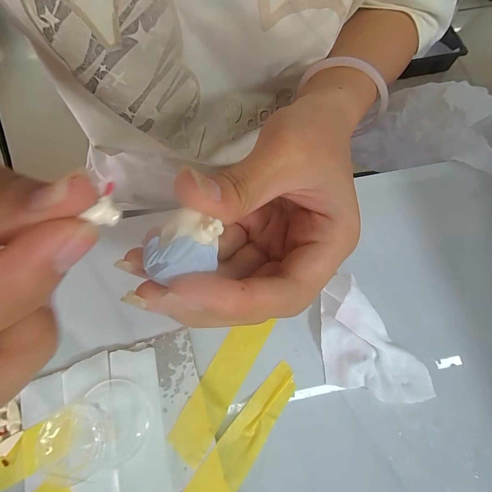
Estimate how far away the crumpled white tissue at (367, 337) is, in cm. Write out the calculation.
Edge pixels: (335, 275), (433, 397)
Physical span: about 8.0 cm
Span in pixels = sqrt((433 - 335)^2 + (397 - 275)^2) = 156 px
Focal length: about 290 px
Depth = focal length * physical span / span in pixels = 290 * 8.0 / 156 = 14.9 cm
